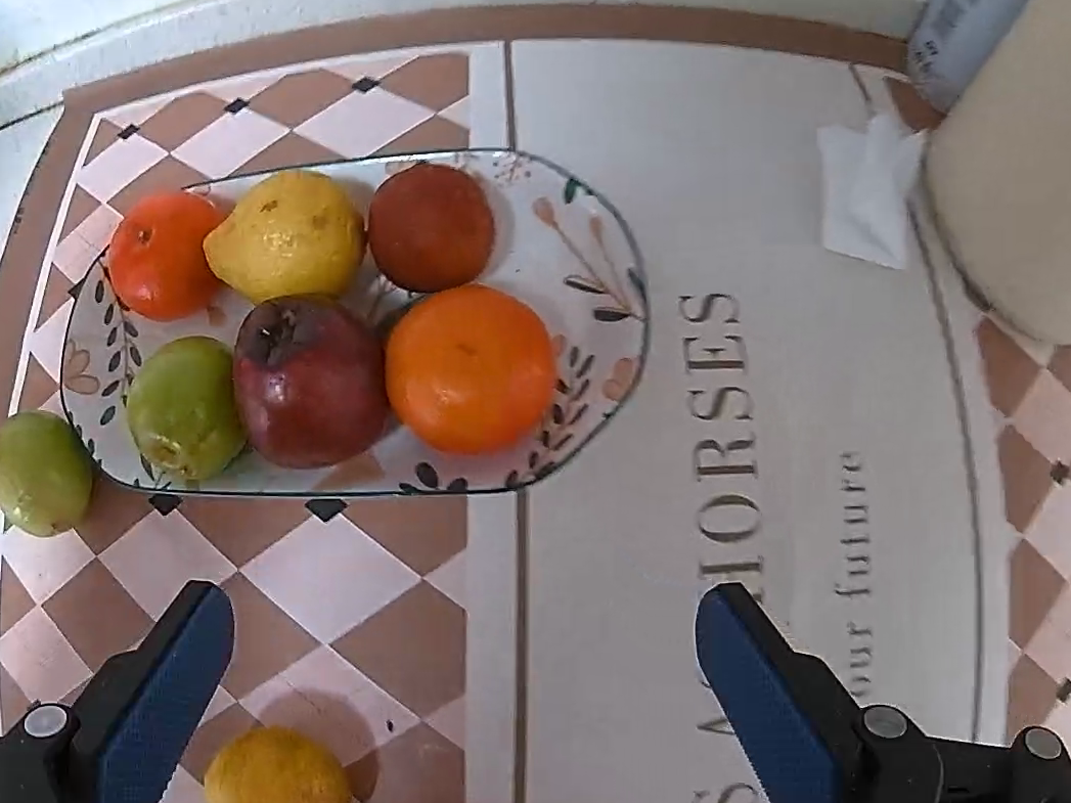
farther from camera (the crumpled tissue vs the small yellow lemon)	The crumpled tissue
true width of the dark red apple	54 mm
